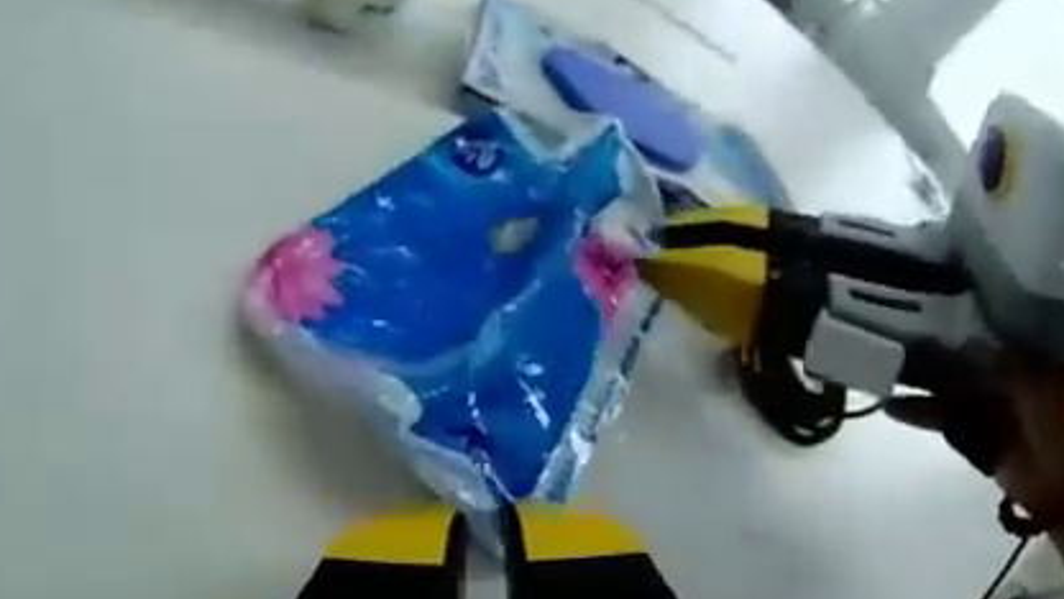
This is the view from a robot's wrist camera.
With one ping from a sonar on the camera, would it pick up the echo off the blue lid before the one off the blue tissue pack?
no
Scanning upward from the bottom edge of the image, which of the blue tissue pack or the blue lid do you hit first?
the blue tissue pack
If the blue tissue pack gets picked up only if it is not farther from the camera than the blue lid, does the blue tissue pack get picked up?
yes
